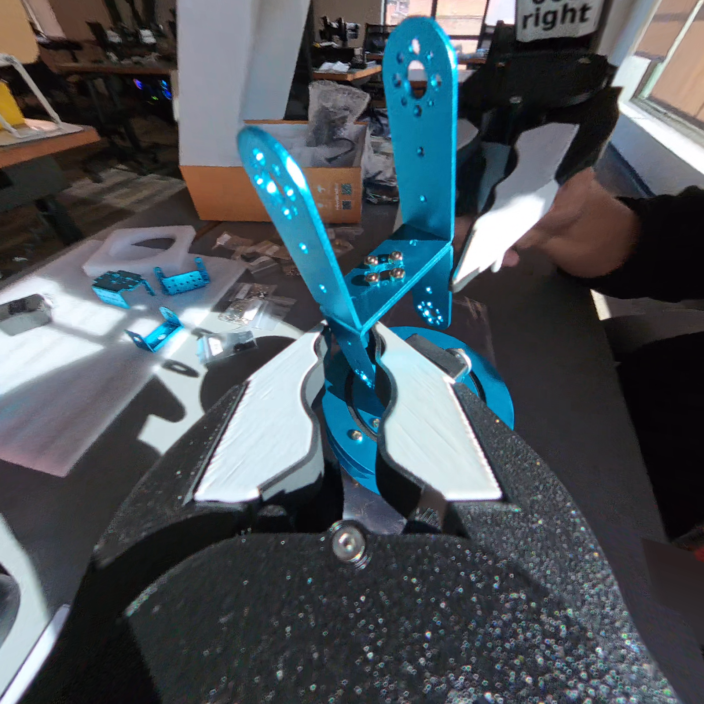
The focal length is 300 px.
### Which one is closer to the lens, the point at <408, 697> or the point at <698, 203>, in this image?
A) the point at <698, 203> B) the point at <408, 697>
B)

### Along the viewing direction, how far away is the point at <555, 327>?
A) 27 inches B) 19 inches C) 13 inches
C)

### Say whether the point at <146, 48> sits closer to the lens than the point at <14, 552> does.
A) No B) Yes
A)

### What is the distance between the camera and the point at <157, 70>?
A) 1065 inches B) 226 inches C) 104 inches D) 491 inches
C)

